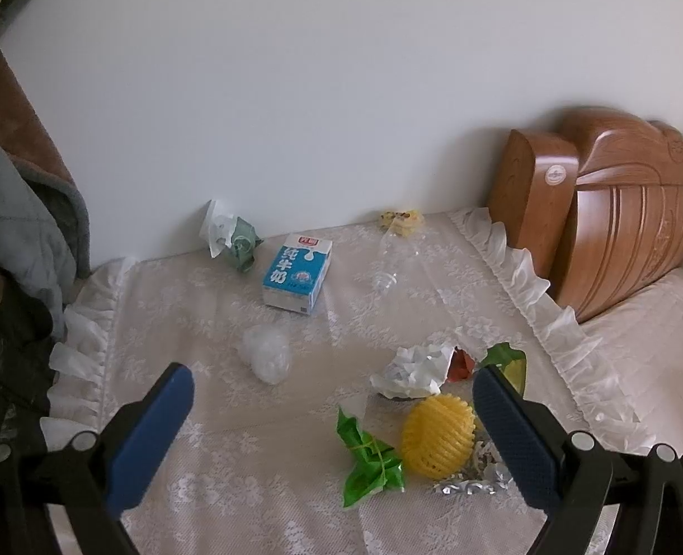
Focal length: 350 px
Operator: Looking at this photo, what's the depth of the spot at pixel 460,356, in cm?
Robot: The camera is 36.2 cm from the spot at pixel 460,356.
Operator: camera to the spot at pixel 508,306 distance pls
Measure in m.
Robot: I'd estimate 0.465 m.
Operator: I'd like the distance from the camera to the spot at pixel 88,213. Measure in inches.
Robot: About 16.0 in.
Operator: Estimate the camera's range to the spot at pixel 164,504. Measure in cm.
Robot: About 25.7 cm from the camera.
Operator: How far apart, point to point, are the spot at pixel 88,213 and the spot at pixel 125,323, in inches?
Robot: 7.0 in or so.
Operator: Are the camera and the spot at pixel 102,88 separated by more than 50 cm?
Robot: No.
